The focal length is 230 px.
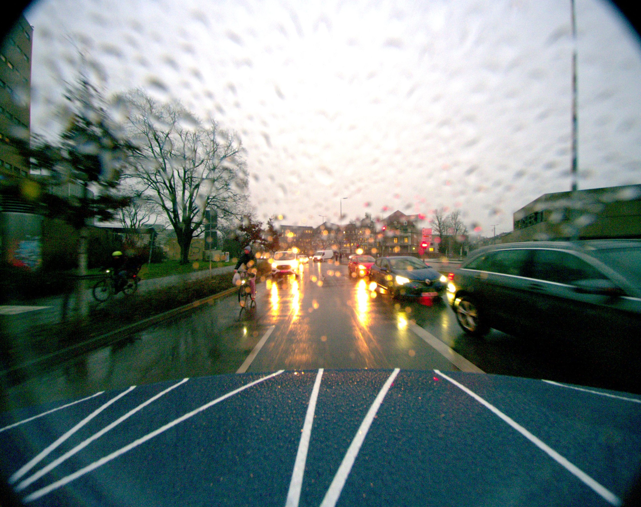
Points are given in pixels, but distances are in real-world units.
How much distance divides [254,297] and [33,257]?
8.70m

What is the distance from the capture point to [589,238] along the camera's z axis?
2315 cm

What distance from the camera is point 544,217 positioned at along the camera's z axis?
24168 mm

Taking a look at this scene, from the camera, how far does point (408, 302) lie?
750 cm

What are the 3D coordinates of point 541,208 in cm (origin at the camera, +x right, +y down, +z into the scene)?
(2438, -524, 2496)

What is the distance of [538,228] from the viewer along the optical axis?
25.8 meters

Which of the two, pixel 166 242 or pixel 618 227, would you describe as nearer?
pixel 618 227

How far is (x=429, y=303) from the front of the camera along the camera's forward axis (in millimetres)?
6773

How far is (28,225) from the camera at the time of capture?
8.35 metres

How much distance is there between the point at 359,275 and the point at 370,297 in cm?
614

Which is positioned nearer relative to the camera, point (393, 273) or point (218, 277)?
point (393, 273)

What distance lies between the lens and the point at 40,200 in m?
4.39

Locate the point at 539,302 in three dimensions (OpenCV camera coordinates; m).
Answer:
(2.70, 0.57, 2.79)

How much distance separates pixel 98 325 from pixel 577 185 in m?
15.1

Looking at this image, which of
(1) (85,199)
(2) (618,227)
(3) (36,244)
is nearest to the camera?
(1) (85,199)

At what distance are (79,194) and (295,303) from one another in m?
6.08

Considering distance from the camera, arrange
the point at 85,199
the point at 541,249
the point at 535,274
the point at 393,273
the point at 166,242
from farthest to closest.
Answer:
the point at 166,242
the point at 541,249
the point at 393,273
the point at 85,199
the point at 535,274

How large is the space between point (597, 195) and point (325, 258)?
123ft

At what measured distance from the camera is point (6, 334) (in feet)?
12.2

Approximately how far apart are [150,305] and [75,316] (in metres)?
1.71

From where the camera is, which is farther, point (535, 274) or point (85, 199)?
point (85, 199)

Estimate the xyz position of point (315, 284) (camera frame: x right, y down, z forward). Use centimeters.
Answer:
(-37, 166, 1301)

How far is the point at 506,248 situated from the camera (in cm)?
4013
